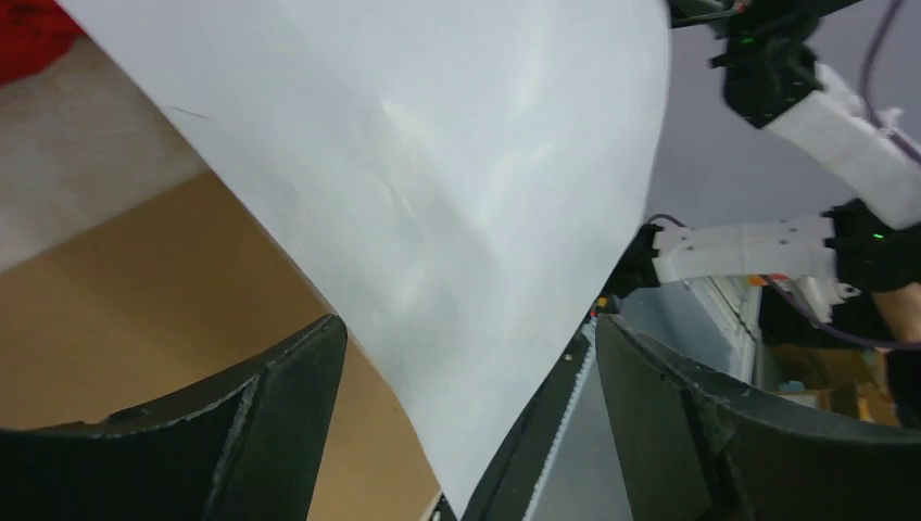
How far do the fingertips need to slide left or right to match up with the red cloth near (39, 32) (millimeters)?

337mm left, roughly.

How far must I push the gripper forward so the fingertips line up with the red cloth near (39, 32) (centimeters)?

Approximately 29.1cm.

